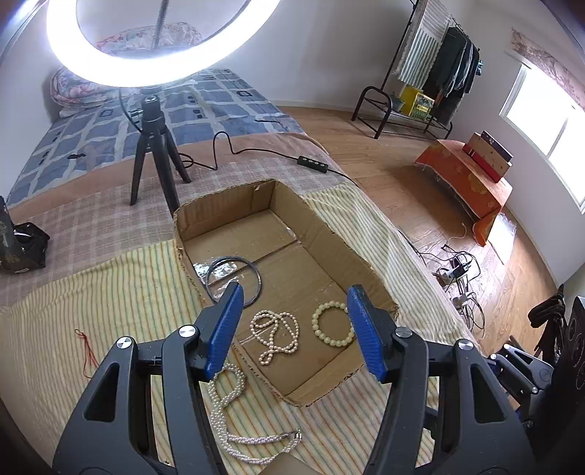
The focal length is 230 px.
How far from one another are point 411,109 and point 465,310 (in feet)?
5.74

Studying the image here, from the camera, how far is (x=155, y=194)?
1.128ft

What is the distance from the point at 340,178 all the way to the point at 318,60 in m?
1.54

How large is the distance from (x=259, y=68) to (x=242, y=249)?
1.56 metres

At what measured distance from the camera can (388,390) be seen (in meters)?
0.22

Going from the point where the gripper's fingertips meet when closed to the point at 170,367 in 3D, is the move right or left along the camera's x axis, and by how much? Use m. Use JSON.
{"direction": "left", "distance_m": 0.038}

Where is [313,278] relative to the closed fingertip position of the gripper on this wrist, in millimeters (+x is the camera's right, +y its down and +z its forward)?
(28, 31, 175)

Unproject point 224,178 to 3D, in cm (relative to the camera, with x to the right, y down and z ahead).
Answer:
(-12.9, -9.7, 40.3)

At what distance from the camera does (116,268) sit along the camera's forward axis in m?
0.24

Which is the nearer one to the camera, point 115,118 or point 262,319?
point 262,319

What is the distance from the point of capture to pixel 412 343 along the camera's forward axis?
0.07 m

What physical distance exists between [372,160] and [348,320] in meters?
1.31

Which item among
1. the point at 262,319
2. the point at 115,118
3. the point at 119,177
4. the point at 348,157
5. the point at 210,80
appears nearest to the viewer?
the point at 262,319

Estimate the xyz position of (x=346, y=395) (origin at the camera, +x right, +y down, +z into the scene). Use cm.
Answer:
(6.4, 19.7, 21.2)

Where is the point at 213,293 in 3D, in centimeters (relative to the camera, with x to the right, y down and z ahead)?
(-9.7, 7.7, 25.5)

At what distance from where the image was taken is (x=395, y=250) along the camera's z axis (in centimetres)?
38.3

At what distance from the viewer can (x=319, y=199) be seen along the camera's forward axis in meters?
0.42

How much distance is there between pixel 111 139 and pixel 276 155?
479mm

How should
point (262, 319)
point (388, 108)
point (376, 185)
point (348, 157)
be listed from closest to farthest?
1. point (262, 319)
2. point (376, 185)
3. point (348, 157)
4. point (388, 108)

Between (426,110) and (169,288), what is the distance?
2432mm

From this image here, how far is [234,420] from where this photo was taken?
0.558 feet

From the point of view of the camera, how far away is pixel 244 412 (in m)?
0.18

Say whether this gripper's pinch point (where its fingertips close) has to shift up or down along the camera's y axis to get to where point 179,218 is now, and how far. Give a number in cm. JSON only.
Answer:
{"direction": "up", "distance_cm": 5.0}

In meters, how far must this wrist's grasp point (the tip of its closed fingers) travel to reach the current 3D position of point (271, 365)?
0.15

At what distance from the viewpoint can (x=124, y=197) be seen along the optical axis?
1.049ft

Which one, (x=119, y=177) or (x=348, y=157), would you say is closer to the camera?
(x=119, y=177)

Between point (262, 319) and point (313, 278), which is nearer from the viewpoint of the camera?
point (262, 319)
